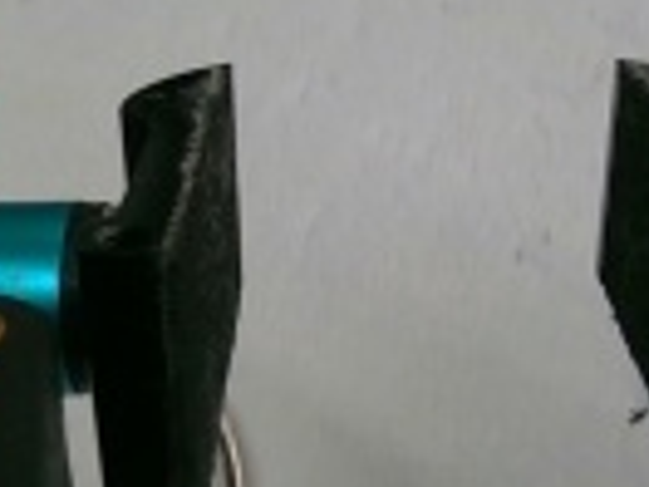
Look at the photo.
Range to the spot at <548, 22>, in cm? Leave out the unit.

21.4

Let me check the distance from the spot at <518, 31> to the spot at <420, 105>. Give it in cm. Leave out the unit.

2.6

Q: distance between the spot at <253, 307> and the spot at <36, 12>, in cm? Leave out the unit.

10.3

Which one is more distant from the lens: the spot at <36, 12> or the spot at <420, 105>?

spot at <36, 12>

